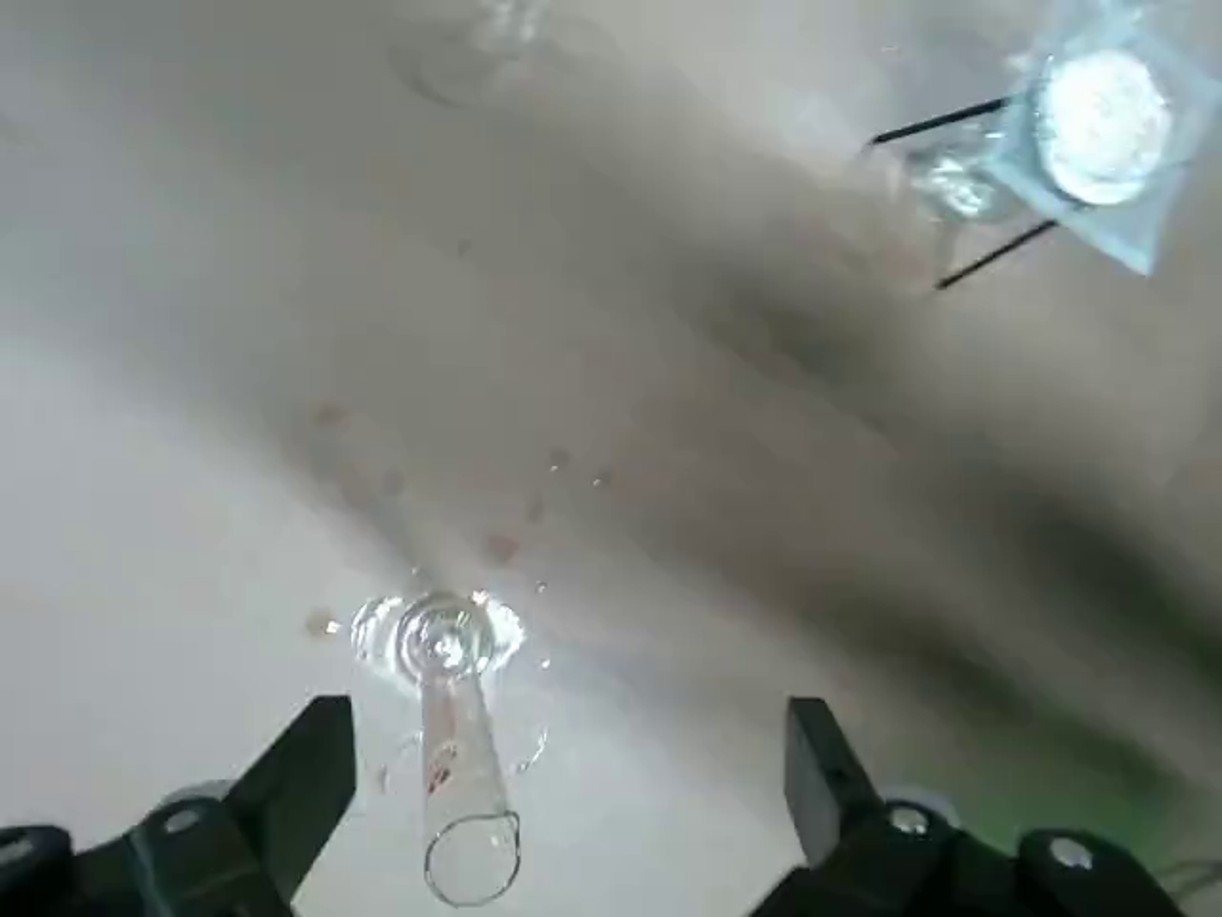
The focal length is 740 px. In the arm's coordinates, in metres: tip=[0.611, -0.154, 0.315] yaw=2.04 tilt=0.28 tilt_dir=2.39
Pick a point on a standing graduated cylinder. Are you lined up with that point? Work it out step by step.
Standing graduated cylinder: pixel (453, 767)
Where the gripper would land: (477, 535)
Offset right in the image ≈ -0.022 m
Offset up in the image ≈ -0.065 m
Image right, in the arm's axes = (cos(yaw), sin(yaw)) = (cos(2.04), sin(2.04)) = (-0.452, 0.892)
Image up, in the arm's axes = (-sin(yaw), cos(yaw)) = (-0.892, -0.452)
Move = offset right × image right + offset up × image up = -0.022 × (-0.452, 0.892) + (-0.065) × (-0.892, -0.452) = (0.068, 0.010) m
Goal = tip + move = (0.611, -0.154) + (0.068, 0.010) = (0.679, -0.144) m
Length of the move = √(0.068² + 0.010²) = 0.069 m
Lined up (within 0.02 m)? 0.069 ≥ 0.02, so no
